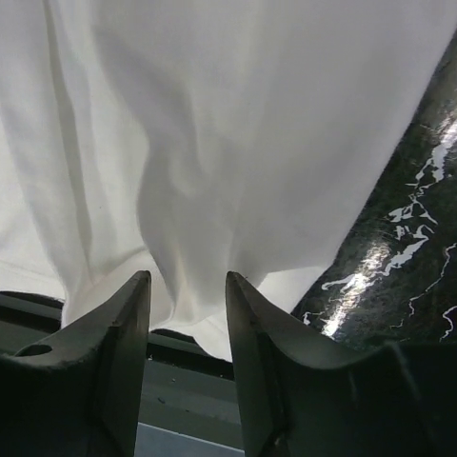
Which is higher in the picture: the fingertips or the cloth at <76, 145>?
the cloth at <76, 145>
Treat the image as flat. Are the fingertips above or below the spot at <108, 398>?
above
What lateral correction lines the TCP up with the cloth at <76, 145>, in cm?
4.4 left
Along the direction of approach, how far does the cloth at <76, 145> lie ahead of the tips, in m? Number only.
0.042
